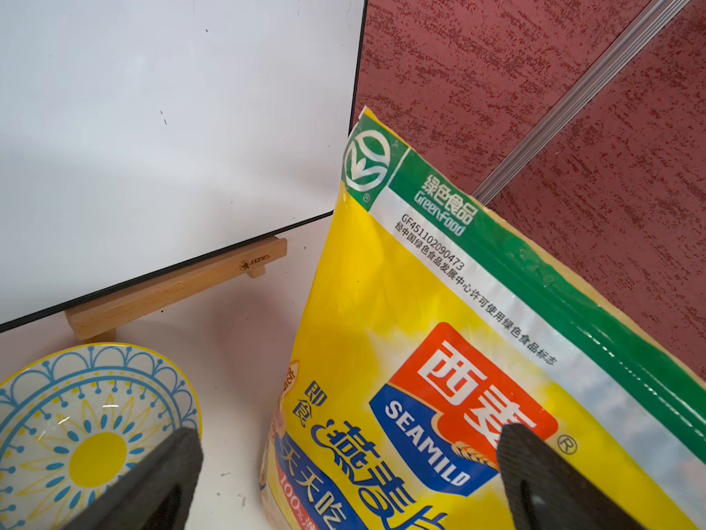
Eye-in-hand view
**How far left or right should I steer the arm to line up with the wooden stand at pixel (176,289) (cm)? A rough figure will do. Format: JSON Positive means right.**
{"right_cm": -15}

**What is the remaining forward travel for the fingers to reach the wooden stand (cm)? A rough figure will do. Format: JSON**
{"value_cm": 16}

